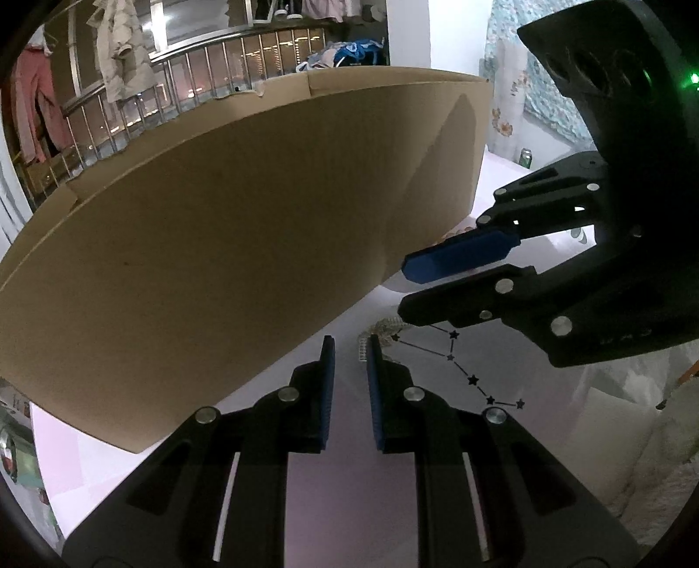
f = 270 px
> What's the camera depth reading for the pale pink star-printed tablecloth at x=314, y=503?
0.082 m
> Nearer to camera: the surface at x=393, y=360, or the surface at x=379, y=493?
The surface at x=379, y=493
> The surface at x=360, y=279 further away than the surface at x=323, y=81? (yes/no)
No
> Along the viewing direction, how far away is the surface at x=397, y=85?
0.081 m
> For this image, determine the depth of the surface at x=366, y=69.
0.192 m
> How far off is the pale pink star-printed tablecloth at x=314, y=503 from the surface at x=379, y=493?
0.028 m
